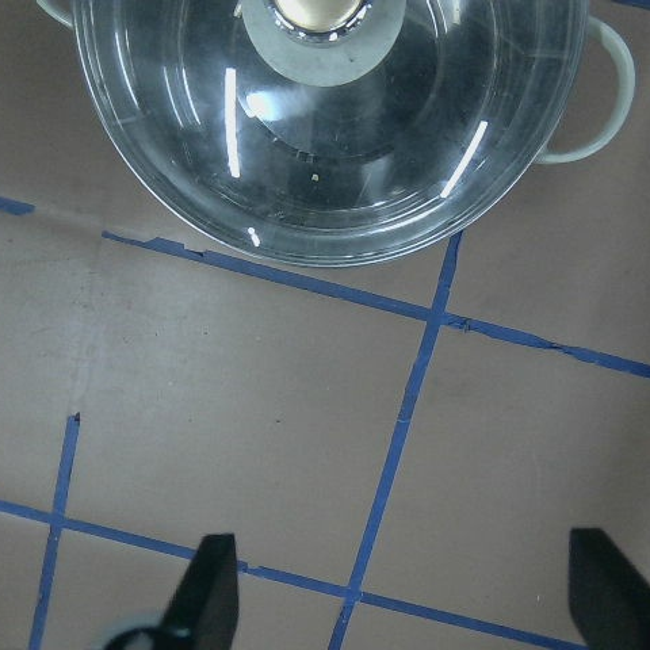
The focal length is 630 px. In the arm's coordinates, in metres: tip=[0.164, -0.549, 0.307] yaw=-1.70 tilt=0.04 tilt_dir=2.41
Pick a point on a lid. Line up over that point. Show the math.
Lid: pixel (324, 149)
Where the gripper would land: (381, 342)
Gap right in the picture ≈ -0.035 m
Gap up in the picture ≈ 0.134 m
Picture right, in the arm's axes = (cos(yaw), sin(yaw)) = (cos(-1.70), sin(-1.70)) = (-0.129, -0.992)
Picture up, in the arm's axes = (-sin(yaw), cos(yaw)) = (0.992, -0.129)
Move = gap right * picture right + gap up * picture up = -0.035 * (-0.129, -0.992) + 0.134 * (0.992, -0.129) = (0.137, 0.017) m
Goal = tip + move = (0.164, -0.549) + (0.137, 0.017) = (0.301, -0.532) m
Length of the move = sqrt(0.137^2 + 0.017^2) = 0.138 m
Already lined up (within 0.02 m)? 0.138 >= 0.02, so no
